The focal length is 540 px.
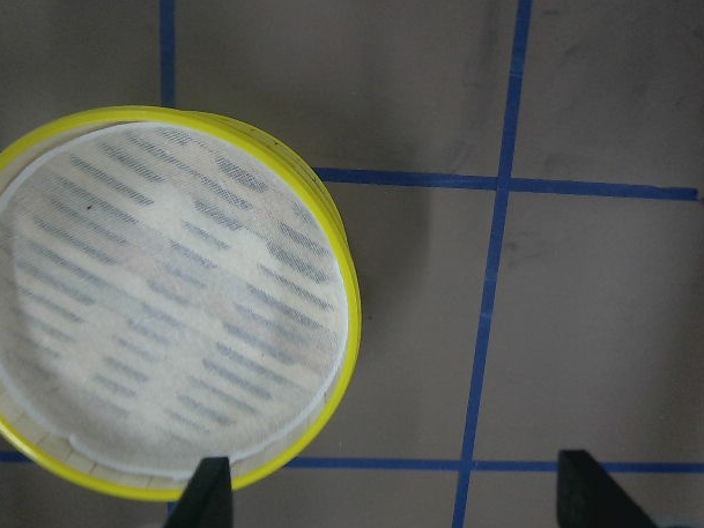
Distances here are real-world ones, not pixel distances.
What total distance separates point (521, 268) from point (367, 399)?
16.0 cm

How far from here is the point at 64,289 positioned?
1.020ft

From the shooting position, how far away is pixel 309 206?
269mm

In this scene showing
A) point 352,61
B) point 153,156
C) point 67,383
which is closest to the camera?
point 153,156

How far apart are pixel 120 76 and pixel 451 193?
245 mm

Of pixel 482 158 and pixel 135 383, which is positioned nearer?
pixel 135 383

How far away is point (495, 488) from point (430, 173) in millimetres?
274

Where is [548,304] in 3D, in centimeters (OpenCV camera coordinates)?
(15.4, 3.2, 42.2)

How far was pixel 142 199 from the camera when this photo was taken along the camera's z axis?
0.302 meters

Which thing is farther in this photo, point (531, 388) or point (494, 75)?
point (531, 388)

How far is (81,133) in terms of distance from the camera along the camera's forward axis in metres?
0.273

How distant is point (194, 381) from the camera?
33.0 centimetres

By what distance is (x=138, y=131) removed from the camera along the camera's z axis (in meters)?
0.289

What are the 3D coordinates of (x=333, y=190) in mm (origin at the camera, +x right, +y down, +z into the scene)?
(-13, -54, 392)

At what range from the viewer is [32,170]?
285 mm

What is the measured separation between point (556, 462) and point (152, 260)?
1.236 ft

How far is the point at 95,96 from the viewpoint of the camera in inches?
14.52

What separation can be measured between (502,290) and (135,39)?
1.044ft

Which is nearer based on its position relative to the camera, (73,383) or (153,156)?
(153,156)

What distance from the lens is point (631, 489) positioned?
18.42 inches

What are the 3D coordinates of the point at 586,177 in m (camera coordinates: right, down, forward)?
(0.174, -0.064, 0.400)

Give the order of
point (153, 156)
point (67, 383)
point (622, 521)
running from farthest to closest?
point (67, 383) → point (153, 156) → point (622, 521)

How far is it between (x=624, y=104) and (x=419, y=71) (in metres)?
0.152
